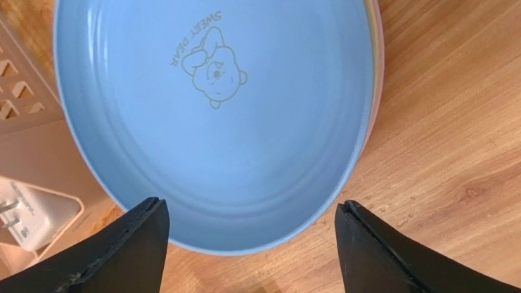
the light blue plate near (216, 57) horizontal side vs hand:
left
camera range to the light blue plate:
24.2 centimeters
